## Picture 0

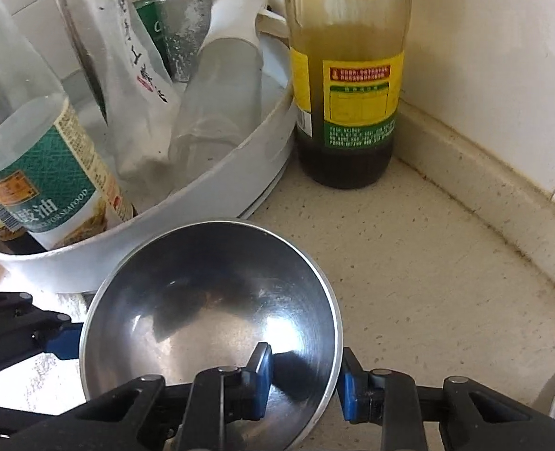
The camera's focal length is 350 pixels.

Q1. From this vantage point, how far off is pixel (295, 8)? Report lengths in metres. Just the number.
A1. 0.151

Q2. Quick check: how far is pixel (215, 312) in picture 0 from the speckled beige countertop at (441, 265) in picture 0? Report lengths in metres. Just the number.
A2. 0.132

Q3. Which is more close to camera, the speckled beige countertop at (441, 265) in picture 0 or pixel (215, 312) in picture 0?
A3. pixel (215, 312) in picture 0

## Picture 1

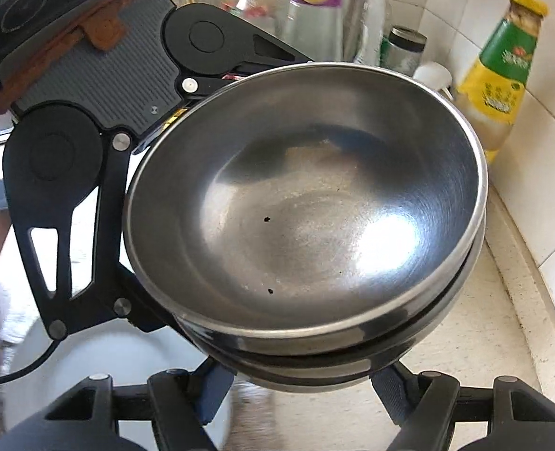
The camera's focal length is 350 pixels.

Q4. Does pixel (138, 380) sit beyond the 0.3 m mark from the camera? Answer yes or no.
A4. no

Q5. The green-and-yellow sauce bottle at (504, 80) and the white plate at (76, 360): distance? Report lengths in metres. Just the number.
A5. 0.457

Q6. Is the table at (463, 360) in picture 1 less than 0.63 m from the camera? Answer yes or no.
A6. yes

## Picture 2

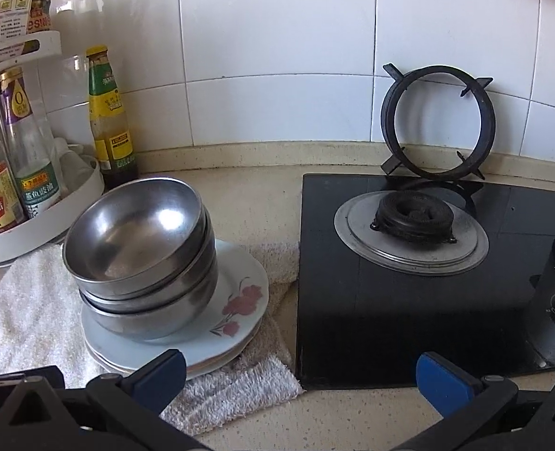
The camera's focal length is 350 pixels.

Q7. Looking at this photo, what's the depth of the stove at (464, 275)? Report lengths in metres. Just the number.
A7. 0.330

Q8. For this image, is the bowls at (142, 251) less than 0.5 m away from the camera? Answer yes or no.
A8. yes

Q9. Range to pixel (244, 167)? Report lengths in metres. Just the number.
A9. 0.610

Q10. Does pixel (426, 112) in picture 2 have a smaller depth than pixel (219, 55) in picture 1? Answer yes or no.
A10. no

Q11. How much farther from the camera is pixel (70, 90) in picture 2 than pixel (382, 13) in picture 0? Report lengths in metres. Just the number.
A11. 0.420

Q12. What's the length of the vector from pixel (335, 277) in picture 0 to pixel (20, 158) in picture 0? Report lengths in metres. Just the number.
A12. 0.171

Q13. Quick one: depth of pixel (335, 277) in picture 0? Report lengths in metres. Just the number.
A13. 0.195

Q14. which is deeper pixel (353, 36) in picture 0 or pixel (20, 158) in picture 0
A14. pixel (353, 36) in picture 0

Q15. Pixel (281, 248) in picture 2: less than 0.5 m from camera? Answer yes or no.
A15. yes

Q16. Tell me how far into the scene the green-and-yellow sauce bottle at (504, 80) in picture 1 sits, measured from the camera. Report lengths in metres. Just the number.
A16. 0.275

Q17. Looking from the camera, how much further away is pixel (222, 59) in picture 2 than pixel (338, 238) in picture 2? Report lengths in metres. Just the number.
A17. 0.136

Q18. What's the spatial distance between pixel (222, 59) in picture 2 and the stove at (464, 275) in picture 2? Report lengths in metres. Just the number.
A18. 0.478

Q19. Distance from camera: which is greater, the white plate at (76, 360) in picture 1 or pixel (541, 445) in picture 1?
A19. white plate at (76, 360) in picture 1

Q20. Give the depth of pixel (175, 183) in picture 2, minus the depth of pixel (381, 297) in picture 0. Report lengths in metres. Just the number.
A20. 0.072

